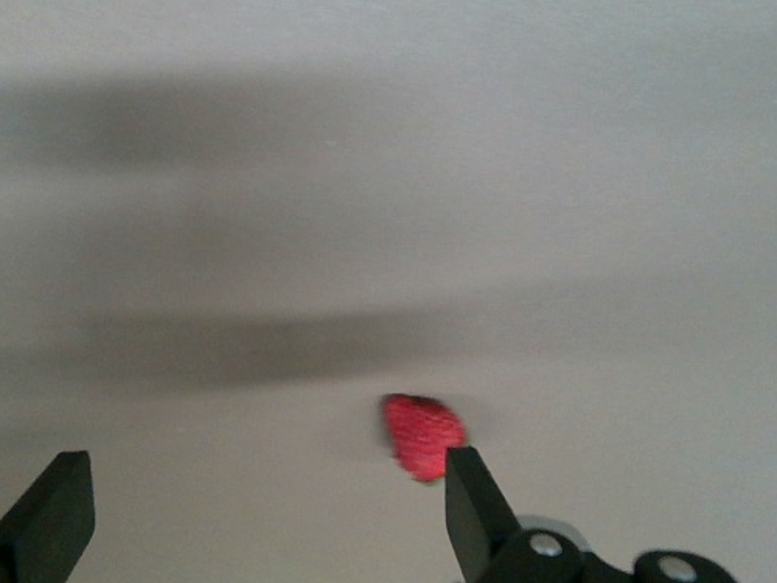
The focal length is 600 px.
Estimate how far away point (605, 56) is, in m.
0.21
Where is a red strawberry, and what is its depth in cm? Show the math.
Pixel: (425, 428)
Opposite edges: (395, 455), (445, 405)
Apparent size = √((445 − 395)² + (455 − 405)²) = 71 px
Actual size ≈ 3.0 cm
Distance = focal length × actual size ÷ apparent size = 600 × 3.0 ÷ 71 = 25.4 cm
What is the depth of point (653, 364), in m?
0.25
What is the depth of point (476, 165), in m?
0.22
